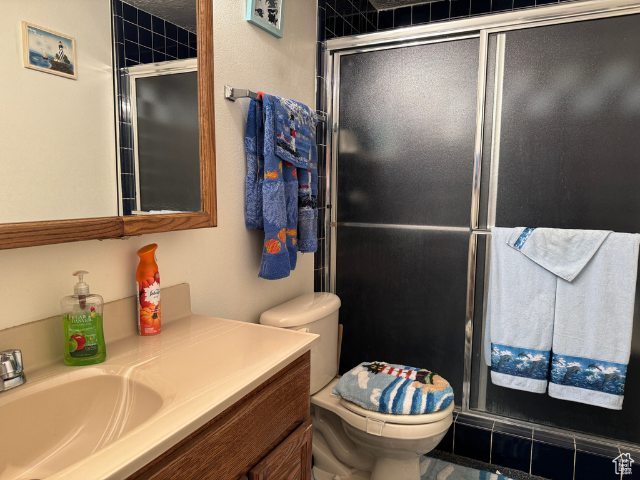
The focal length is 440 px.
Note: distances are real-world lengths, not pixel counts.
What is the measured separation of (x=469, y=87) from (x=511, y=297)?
86 centimetres

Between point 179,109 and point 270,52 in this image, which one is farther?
point 270,52

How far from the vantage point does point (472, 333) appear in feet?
6.11

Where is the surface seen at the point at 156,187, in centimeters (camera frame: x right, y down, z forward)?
(-39, -13, 106)

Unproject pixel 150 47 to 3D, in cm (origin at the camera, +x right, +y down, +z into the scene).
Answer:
(-40, -46, 105)

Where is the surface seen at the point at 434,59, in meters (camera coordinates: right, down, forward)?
(0.48, -0.75, 1.83)

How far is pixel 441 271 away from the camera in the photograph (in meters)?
1.88

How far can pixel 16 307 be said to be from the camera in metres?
0.87

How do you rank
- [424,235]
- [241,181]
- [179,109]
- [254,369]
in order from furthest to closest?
[424,235] → [241,181] → [179,109] → [254,369]

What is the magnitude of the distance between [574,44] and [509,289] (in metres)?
0.94

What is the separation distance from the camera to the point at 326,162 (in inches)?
80.5

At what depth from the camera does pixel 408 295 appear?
196 centimetres

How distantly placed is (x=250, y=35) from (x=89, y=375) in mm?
1181

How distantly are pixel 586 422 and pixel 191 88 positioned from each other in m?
1.88

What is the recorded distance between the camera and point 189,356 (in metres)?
0.95

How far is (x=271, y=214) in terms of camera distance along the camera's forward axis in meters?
1.46

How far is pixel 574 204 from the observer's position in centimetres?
166

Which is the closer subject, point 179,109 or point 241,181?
point 179,109

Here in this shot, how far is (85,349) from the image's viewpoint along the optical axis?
0.89m

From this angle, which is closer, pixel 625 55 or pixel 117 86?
pixel 117 86

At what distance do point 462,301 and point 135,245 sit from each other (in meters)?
1.33

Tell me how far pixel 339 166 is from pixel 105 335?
4.30 feet

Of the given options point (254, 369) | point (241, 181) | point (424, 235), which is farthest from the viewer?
point (424, 235)
